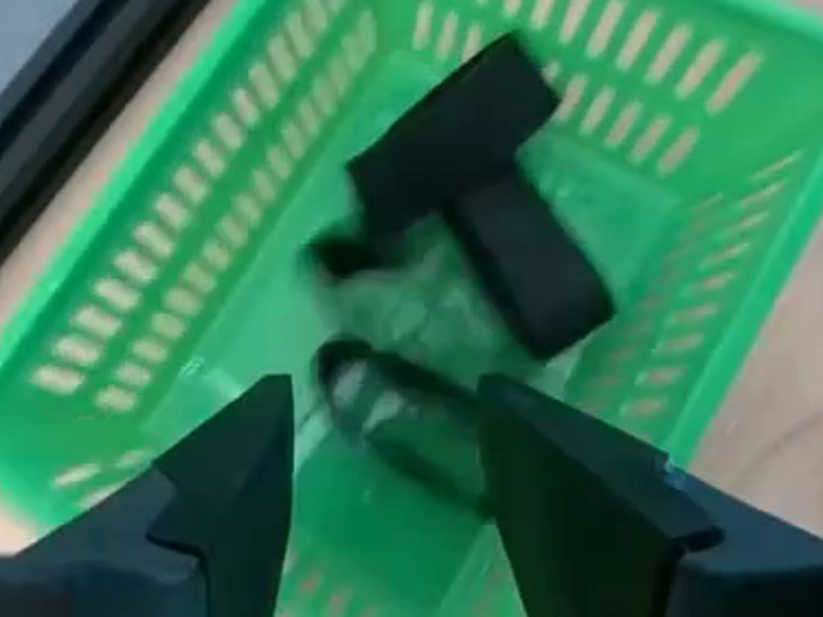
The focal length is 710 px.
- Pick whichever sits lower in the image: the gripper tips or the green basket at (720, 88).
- In the image, the gripper tips appear lower than the green basket at (720, 88).
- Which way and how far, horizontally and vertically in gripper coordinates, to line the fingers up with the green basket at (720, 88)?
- In the end effector's frame, pointing the fingers straight at the green basket at (720, 88) calls for a shift of 7.2 centimeters to the right and 4.5 centimeters up.
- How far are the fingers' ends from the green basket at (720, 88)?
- From the fingertips, the distance to the green basket comes to 10.1 centimeters.
